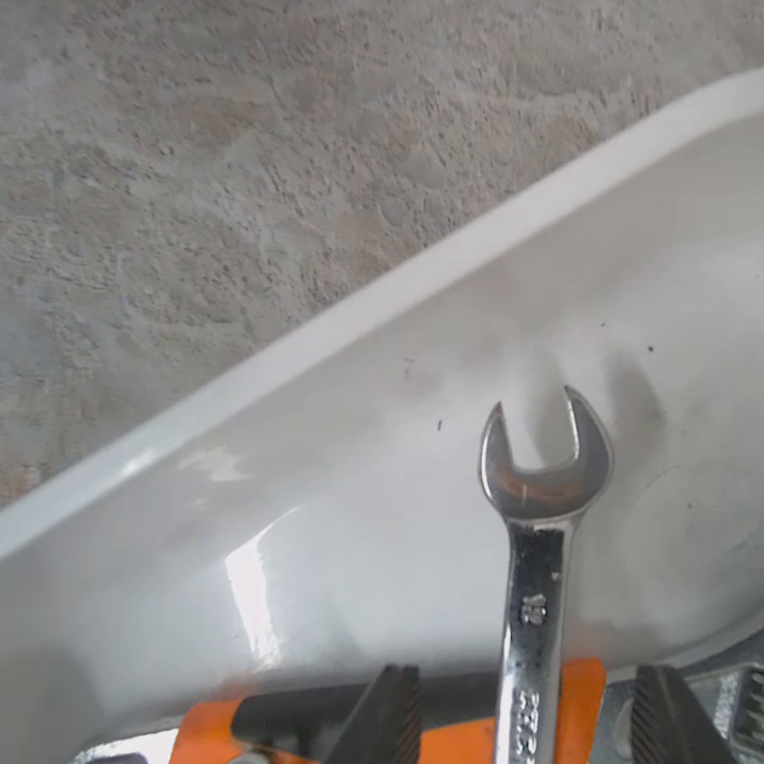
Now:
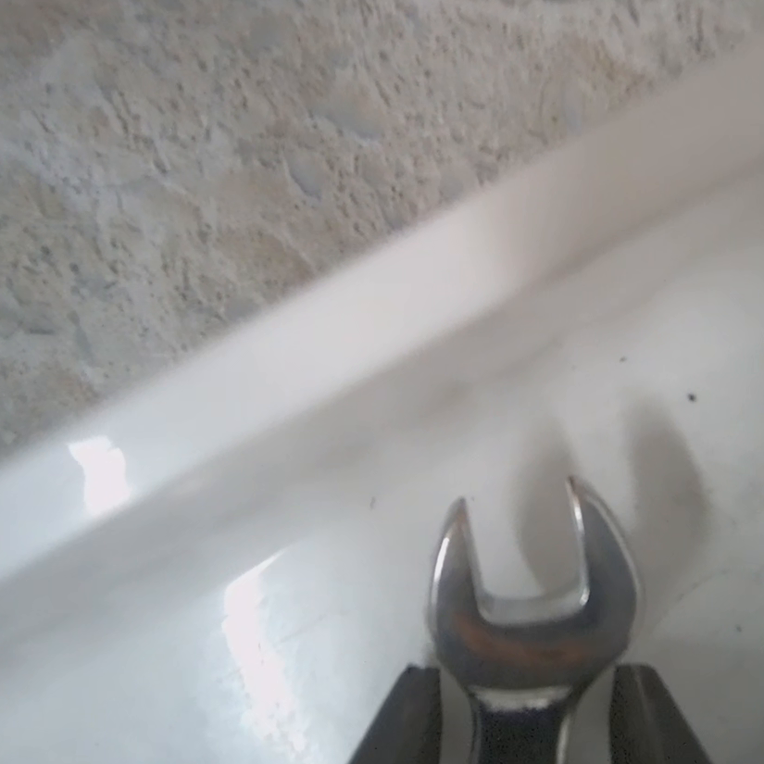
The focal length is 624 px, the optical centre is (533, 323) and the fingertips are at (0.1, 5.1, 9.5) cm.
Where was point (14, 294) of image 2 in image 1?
[205, 297]
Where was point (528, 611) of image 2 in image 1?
[541, 468]
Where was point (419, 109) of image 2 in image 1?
[465, 168]
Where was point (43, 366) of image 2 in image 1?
[223, 343]
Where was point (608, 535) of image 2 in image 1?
[590, 419]
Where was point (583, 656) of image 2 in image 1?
[577, 493]
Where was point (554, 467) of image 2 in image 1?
[557, 388]
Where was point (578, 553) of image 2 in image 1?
[571, 427]
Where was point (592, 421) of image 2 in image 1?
[583, 365]
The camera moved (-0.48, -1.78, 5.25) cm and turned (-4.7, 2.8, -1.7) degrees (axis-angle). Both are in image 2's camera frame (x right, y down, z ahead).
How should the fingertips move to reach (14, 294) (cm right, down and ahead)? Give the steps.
In image 1: (205, 297)
Lens distortion: small
Corrected for the turn = (205, 297) rotated by (4.7, -2.8, 1.7) degrees = (164, 233)
Shift in x = 164 - 14 = 150 px
Pixels from centre = 164 - 533 = -369 px
Depth = (focal length · move right - pixels from centre · move ahead) / shift = (624 · (-0.48) - (-369) · 5.25) / 150 = (-299.52 - (-1937.25)) / 150 = 1637.73 / 150 = 10.9 cm
Right of the camera = (x - centre x) · depth / focal length = (14 - 533) · 10.9 / 624 = -9.1 cm
Down from the camera = (y - centre y) · depth / focal length = (294 - 323) · 10.9 / 624 = -0.5 cm
Offset = (right, down, depth) - fingertips = (-9.1, -0.5, 10.9) - (0.1, 5.1, 9.5) = (-9.2, -5.6, 1.4) cm
Between the fingers? no
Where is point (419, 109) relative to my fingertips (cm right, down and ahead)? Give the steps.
In image 1: (465, 168)
Lens distortion: small
Corrected for the turn = (465, 168) rotated by (4.7, -2.8, 1.7) degrees = (437, 109)
Shift in x = 437 - 419 = 18 px
Pixels from centre = 437 - 533 = -96 px
Depth = (focal length · move right - pixels from centre · move ahead) / shift = (624 · (-0.48) - (-96) · 5.25) / 18 = (-299.52 - (-504)) / 18 = 204.48 / 18 = 11.4 cm
Right of the camera ≈ -2.1 cm
Down from the camera ≈ -3.6 cm
Offset = (right, down, depth) - fingertips = (-2.1, -3.6, 11.4) - (0.1, 5.1, 9.5) = (-2.2, -8.7, 1.9) cm
Between the fingers? no
